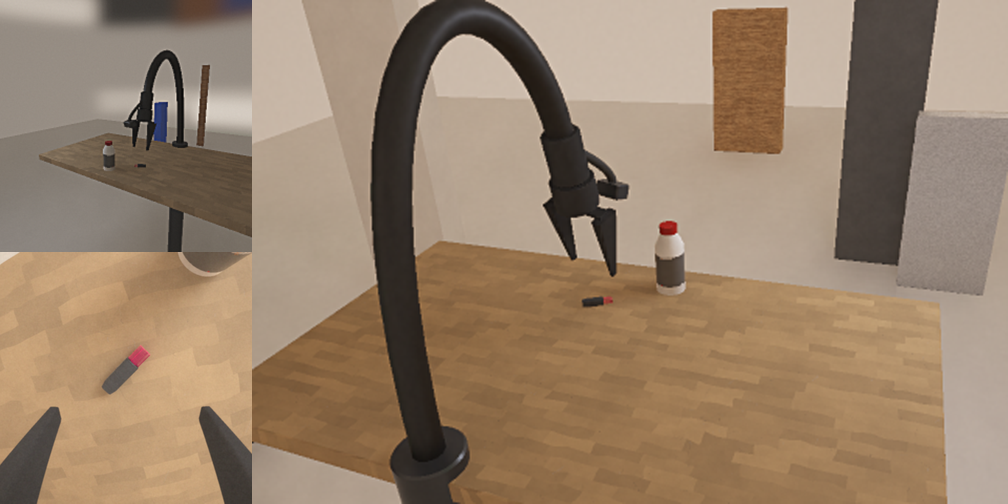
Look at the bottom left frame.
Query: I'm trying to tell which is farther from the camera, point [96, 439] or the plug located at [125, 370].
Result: point [96, 439]
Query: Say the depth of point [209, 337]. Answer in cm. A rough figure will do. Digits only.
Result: 17
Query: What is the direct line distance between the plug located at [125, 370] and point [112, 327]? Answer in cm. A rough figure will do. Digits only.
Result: 4
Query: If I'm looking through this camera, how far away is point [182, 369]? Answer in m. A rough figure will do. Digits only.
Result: 0.18
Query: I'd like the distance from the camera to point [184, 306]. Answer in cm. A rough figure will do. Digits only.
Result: 17
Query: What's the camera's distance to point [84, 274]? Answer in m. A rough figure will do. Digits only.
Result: 0.17
